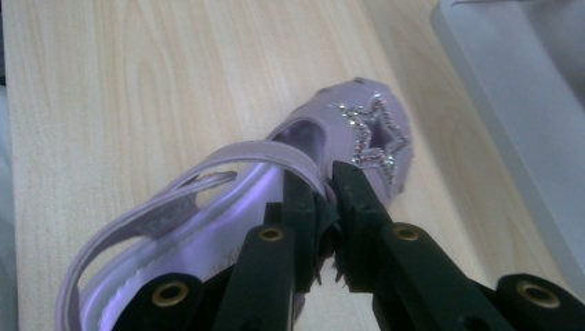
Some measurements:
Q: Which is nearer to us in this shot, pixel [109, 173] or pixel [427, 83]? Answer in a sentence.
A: For pixel [109, 173] versus pixel [427, 83], closer to the camera is pixel [109, 173].
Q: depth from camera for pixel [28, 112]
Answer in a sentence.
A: Pixel [28, 112] sits 152 millimeters from the camera.
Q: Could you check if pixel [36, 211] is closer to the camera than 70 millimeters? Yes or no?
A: no
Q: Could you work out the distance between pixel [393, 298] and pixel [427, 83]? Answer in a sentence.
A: From pixel [393, 298] to pixel [427, 83] it is 187 millimeters.
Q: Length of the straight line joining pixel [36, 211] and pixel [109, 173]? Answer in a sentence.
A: Measured point to point, pixel [36, 211] and pixel [109, 173] are 35 millimeters apart.
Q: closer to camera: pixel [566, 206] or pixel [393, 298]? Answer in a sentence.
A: Between pixel [566, 206] and pixel [393, 298], the one that comes first in depth is pixel [393, 298].
